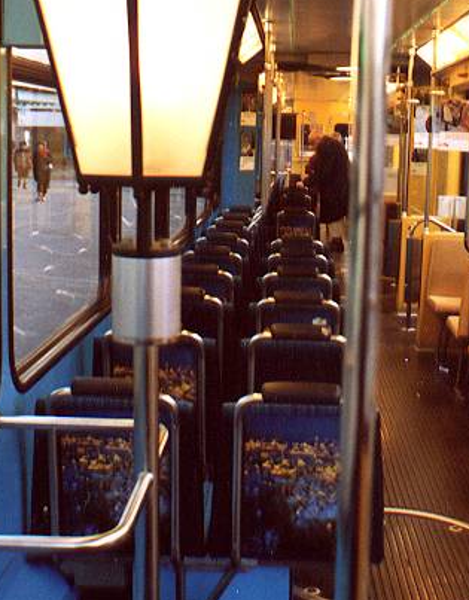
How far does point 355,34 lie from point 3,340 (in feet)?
7.44

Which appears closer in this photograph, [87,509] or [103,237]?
[87,509]

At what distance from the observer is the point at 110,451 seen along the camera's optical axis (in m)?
2.71

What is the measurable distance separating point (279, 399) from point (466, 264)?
4775mm

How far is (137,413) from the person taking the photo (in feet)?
4.44

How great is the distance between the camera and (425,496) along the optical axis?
14.3 feet

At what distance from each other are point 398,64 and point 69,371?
8386 mm

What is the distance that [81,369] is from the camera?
3861mm

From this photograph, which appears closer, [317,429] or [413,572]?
[317,429]

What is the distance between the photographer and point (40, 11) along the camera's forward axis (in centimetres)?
116

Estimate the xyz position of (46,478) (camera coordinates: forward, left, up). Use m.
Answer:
(2.73, 0.55, -0.52)

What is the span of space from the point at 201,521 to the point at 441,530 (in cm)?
154

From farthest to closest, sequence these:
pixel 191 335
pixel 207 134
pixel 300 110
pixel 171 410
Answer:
pixel 300 110
pixel 191 335
pixel 171 410
pixel 207 134

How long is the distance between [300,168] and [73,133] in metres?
15.0

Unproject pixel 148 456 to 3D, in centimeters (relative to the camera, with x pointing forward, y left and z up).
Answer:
(140, 13, -23)

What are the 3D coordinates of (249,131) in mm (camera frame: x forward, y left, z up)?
(9785, -159, 1802)

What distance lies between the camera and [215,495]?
3006 millimetres

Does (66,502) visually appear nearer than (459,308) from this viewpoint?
Yes

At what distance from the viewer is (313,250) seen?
6164 mm

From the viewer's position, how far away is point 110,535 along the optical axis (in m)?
1.37

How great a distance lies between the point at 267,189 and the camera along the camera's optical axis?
744 cm

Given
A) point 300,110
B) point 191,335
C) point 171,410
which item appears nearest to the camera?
point 171,410

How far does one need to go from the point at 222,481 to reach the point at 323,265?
287 cm
